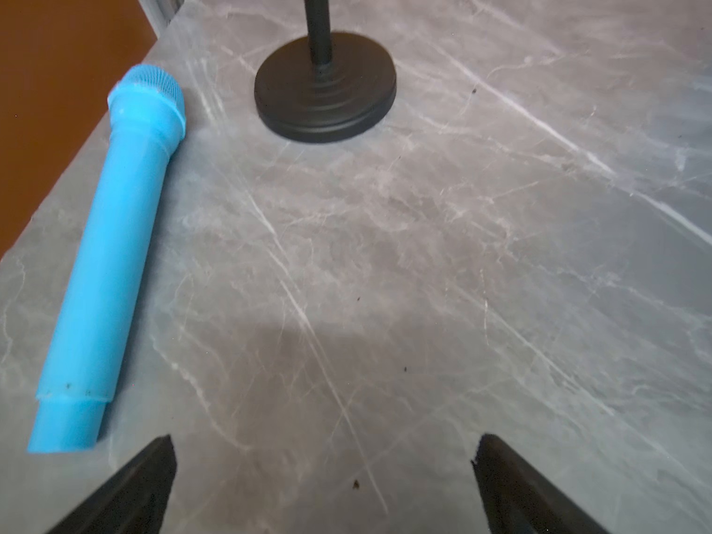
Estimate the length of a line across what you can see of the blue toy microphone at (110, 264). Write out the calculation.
Actual size ~ 22.2 cm
Edges: (65, 451), (158, 68)
Apparent size = sqrt((158 - 65)**2 + (451 - 68)**2) = 394 px
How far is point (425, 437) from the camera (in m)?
0.15
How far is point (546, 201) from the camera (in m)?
0.20
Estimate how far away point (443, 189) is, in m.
0.21
